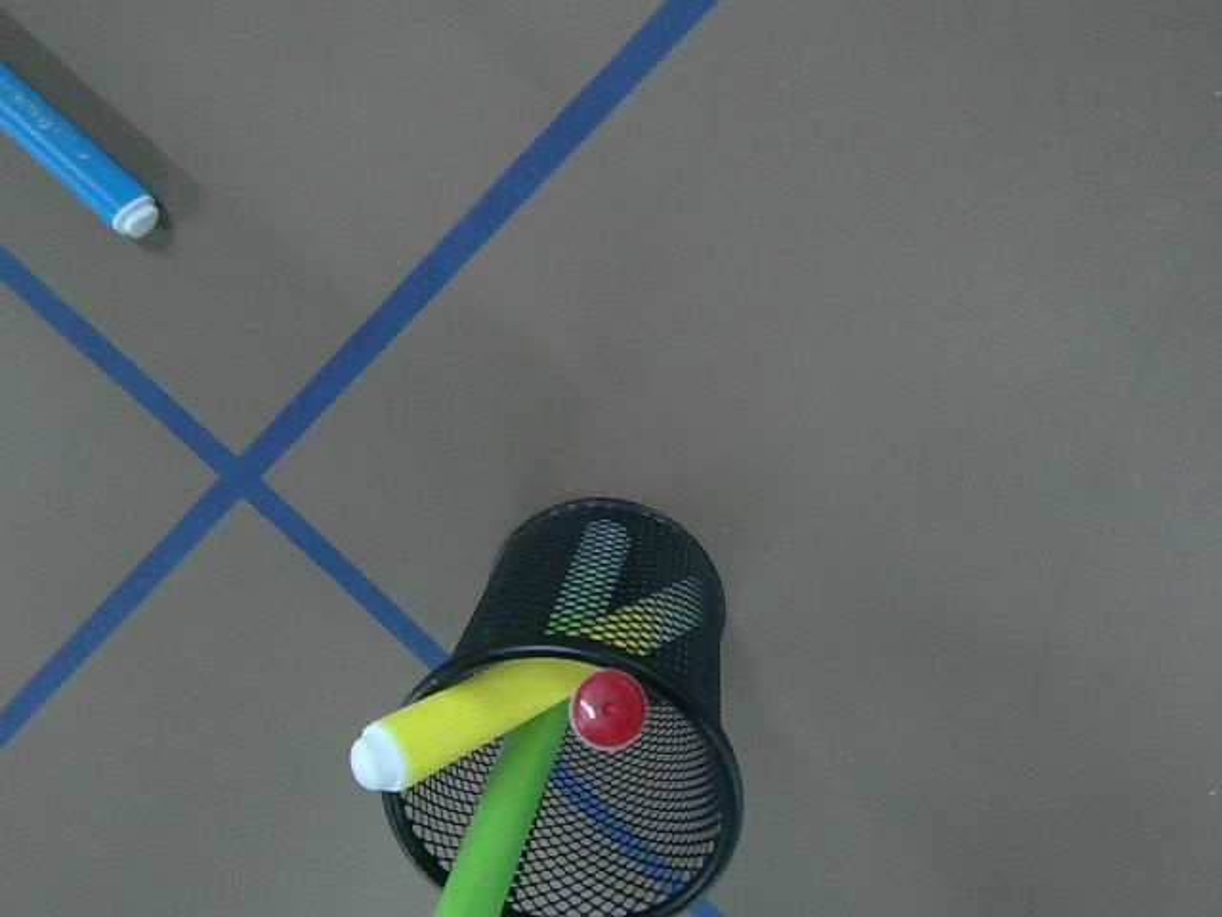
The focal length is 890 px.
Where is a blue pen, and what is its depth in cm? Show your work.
Pixel: (31, 123)
Edges: (52, 172), (85, 135)
Span in pixels = √((85 − 52)² + (172 − 135)²) = 50 px
Real span ≈ 1.5 cm
Depth = focal length × real span / span in pixels = 890 × 1.5 / 50 = 26.7 cm
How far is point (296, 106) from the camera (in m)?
0.262
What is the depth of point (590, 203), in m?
0.262
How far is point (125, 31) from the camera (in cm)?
26.1
